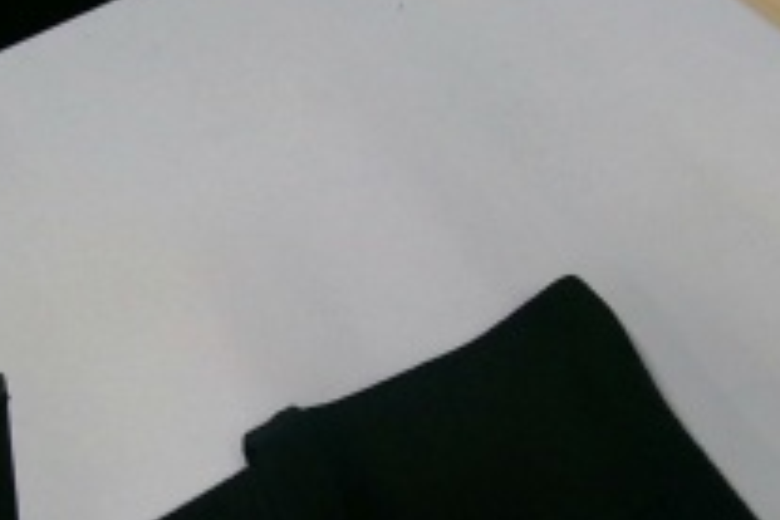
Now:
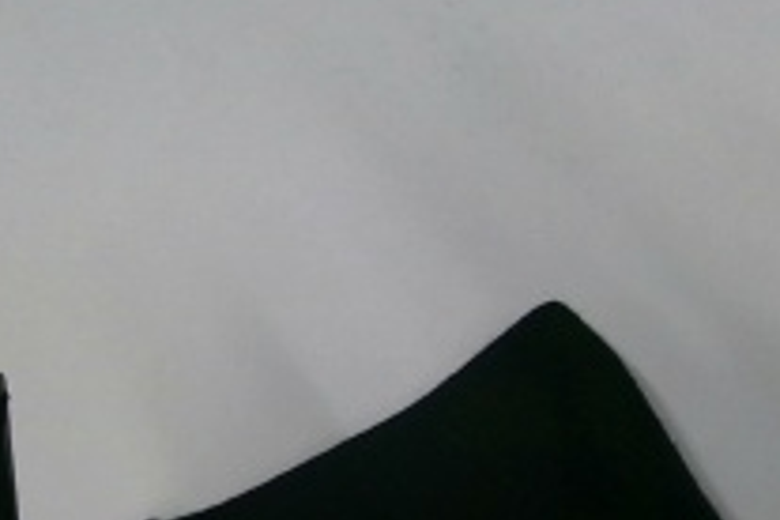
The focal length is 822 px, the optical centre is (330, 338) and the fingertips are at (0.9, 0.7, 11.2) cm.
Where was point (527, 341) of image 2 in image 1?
[550, 305]
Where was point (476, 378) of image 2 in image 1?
[511, 330]
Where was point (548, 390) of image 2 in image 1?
[564, 343]
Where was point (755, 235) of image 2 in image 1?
[715, 242]
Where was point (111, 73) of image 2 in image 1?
[249, 102]
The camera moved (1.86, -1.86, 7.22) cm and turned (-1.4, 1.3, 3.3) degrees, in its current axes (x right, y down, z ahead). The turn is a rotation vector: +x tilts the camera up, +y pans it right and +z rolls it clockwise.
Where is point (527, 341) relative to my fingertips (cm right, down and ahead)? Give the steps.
Match in image 1: (550, 305)
Lens distortion: small
Without the rotation = (550, 305) rotated by (1.4, -1.3, -3.3) degrees = (528, 273)
Shift in y = 273 - 341 = -68 px
Pixels from centre = 273 - 338 = -65 px
Depth = (focal length · move down - pixels from centre · move ahead) / shift = (822 · (-1.86) - (-65) · 7.22) / (-68) = (-1528.92 - (-469.3)) / (-68) = -1059.62 / (-68) = 15.6 cm
Right of the camera = (x - centre x) · depth / focal length = (527 - 330) · 15.6 / 822 = 3.7 cm
Down from the camera = (y - centre y) · depth / focal length = (341 - 338) · 15.6 / 822 = 0.1 cm
Offset = (right, down, depth) - fingertips = (3.7, 0.1, 15.6) - (0.9, 0.7, 11.2) = (2.8, -0.6, 4.4) cm
Would closing now pinch that exact spot? no
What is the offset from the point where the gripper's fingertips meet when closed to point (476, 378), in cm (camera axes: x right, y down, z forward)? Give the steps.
Match in image 1: (511, 330)
Lens distortion: small
Without the rotation = (511, 330) rotated by (1.4, -1.3, -3.3) degrees = (490, 300)
Shift in y = 300 - 378 = -78 px
Pixels from centre = 300 - 338 = -38 px
Depth = (focal length · move down - pixels from centre · move ahead) / shift = (822 · (-1.86) - (-38) · 7.22) / (-78) = (-1528.92 - (-274.36)) / (-78) = -1254.56 / (-78) = 16.1 cm
Right of the camera = (x - centre x) · depth / focal length = (476 - 330) · 16.1 / 822 = 2.9 cm
Down from the camera = (y - centre y) · depth / focal length = (378 - 338) · 16.1 / 822 = 0.8 cm
Offset = (right, down, depth) - fingertips = (2.9, 0.8, 16.1) - (0.9, 0.7, 11.2) = (2.0, 0.1, 4.9) cm
Would closing now pinch that exact spot? no
